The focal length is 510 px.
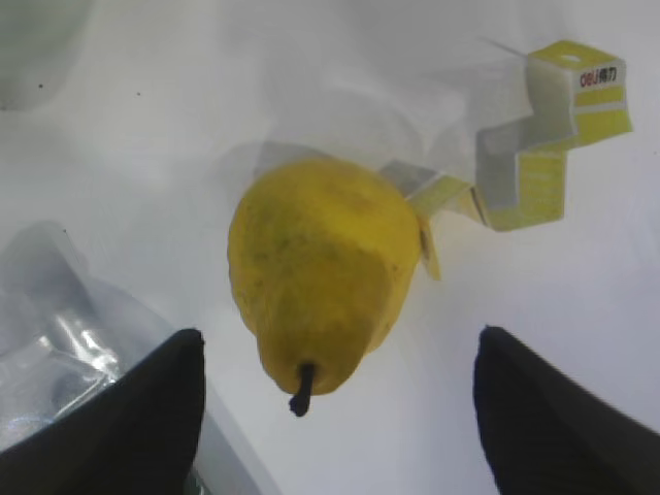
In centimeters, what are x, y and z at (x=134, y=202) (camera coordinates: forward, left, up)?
(20.1, 7.7, 1.1)

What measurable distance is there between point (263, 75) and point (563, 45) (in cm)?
11.7

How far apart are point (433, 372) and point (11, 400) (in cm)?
17.6

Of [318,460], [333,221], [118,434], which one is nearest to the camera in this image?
[118,434]

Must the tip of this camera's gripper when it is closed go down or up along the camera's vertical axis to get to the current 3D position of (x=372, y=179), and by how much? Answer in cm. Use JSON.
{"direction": "up", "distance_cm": 4.9}

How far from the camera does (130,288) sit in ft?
0.677

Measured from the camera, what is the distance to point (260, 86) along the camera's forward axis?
196 mm

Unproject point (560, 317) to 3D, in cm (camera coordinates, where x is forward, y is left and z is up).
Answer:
(21.5, -9.7, -3.6)

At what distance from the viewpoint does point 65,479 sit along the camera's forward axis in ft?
0.207

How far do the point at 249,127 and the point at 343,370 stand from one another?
109 mm

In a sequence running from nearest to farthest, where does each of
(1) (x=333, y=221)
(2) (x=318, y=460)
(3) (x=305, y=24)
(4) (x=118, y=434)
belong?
(4) (x=118, y=434) < (1) (x=333, y=221) < (3) (x=305, y=24) < (2) (x=318, y=460)

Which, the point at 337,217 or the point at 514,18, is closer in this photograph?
the point at 337,217

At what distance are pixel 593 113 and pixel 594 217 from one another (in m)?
0.041

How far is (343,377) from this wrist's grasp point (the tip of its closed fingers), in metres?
0.012

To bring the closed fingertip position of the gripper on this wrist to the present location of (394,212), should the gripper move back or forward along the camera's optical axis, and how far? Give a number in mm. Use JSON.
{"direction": "forward", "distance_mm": 42}

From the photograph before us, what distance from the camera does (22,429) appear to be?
0.699 ft

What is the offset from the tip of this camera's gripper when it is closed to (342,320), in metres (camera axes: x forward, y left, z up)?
(0.012, -0.001, 0.008)

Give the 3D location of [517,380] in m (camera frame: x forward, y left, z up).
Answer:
(0.096, -0.035, -0.028)

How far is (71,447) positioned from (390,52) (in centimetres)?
17.0

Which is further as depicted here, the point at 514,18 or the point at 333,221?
the point at 514,18

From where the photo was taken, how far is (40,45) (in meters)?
0.191

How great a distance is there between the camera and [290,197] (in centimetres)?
15.5

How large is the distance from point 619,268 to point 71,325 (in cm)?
22.6

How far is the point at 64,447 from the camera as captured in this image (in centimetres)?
7.2

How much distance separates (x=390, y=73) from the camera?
19.8cm

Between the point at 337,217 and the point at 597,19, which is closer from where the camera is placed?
the point at 337,217

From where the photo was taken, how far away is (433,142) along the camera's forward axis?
203 mm
